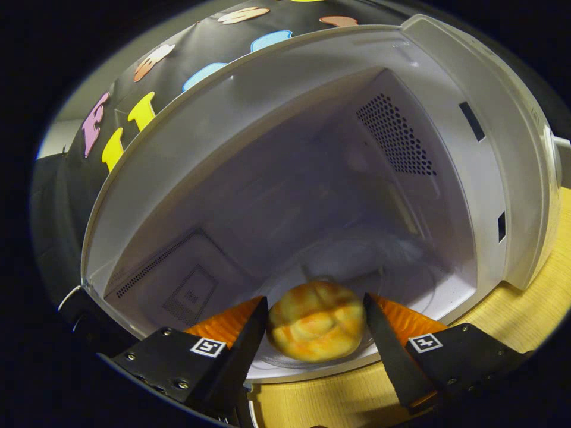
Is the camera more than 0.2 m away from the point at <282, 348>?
no
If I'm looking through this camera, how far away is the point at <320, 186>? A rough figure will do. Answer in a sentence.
From where the picture was taken, the point at <320, 186> is about 0.25 m away.
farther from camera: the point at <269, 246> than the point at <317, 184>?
yes
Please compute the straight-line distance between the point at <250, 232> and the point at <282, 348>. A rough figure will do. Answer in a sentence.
A string stretched from the point at <250, 232> to the point at <282, 348> would measure 0.21 m.
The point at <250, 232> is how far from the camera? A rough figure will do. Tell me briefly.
The depth at the point at <250, 232> is 0.29 m.
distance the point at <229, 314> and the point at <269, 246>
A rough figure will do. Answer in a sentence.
The point at <229, 314> and the point at <269, 246> are 0.19 m apart.
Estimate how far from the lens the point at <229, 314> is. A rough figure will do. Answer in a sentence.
The camera is separated from the point at <229, 314> by 0.11 m.
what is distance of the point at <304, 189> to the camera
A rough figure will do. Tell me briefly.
The point at <304, 189> is at a depth of 0.26 m.
